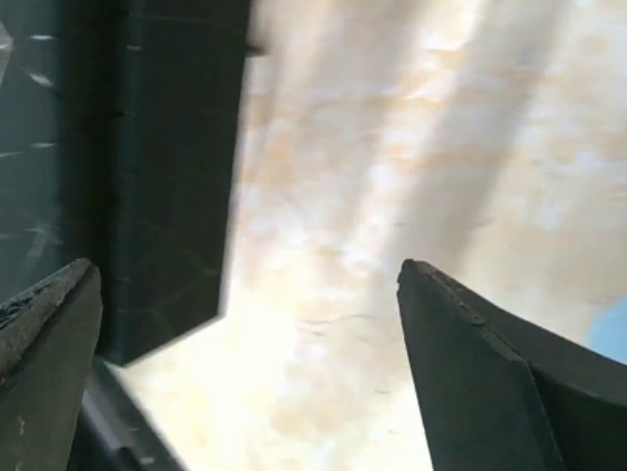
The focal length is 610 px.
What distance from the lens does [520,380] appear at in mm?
86

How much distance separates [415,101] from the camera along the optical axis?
329 millimetres

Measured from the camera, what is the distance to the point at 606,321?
0.249m

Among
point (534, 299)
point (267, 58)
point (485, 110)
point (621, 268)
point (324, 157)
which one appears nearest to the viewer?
point (621, 268)

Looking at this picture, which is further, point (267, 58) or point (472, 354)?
point (267, 58)

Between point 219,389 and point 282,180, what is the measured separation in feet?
0.471

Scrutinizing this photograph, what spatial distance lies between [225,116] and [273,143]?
0.201m

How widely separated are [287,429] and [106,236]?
0.714 ft

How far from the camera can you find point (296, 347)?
361 mm

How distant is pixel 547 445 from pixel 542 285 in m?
0.201

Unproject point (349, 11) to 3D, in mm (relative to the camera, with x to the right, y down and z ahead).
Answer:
(22, -141, 374)

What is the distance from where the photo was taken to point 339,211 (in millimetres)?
354

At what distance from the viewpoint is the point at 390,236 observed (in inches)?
12.87

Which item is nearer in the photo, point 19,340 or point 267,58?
point 19,340

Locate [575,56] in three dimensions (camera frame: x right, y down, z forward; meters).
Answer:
(0.116, -0.080, 0.271)

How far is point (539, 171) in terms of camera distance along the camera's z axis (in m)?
0.276

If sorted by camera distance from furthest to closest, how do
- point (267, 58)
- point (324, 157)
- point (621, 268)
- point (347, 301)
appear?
1. point (267, 58)
2. point (324, 157)
3. point (347, 301)
4. point (621, 268)

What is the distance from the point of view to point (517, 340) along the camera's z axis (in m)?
0.098

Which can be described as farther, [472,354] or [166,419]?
[166,419]

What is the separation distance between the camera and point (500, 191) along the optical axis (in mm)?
287

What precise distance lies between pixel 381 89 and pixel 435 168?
64mm

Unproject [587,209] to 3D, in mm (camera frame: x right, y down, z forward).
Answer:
(113, -11, 259)
